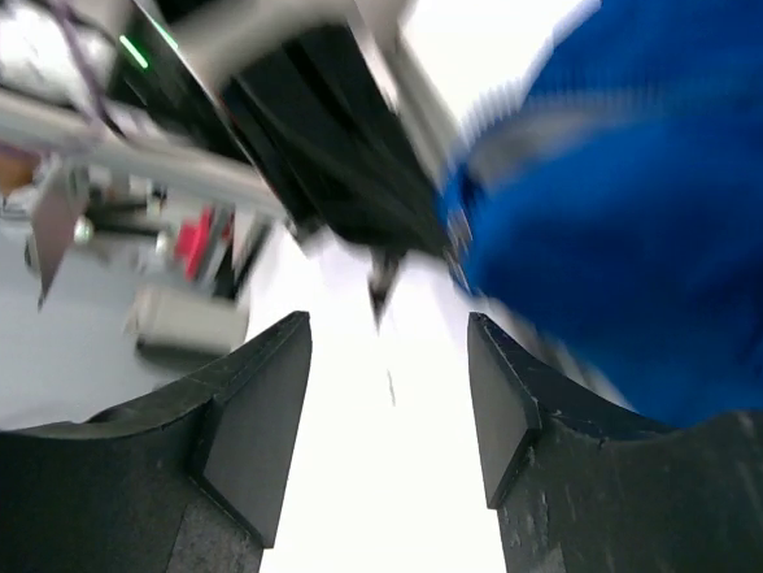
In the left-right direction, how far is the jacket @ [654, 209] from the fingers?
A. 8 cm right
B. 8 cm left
A
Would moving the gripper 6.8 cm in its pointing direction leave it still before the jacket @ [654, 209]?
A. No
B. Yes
A
